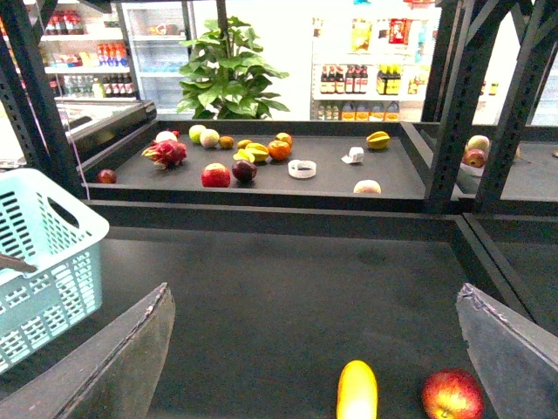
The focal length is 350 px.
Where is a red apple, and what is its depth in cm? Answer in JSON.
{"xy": [215, 175], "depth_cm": 107.1}
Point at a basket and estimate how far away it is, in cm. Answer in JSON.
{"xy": [44, 301], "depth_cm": 49.9}
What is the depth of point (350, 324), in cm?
65.1
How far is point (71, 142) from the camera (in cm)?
111.1
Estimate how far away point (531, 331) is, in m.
0.076
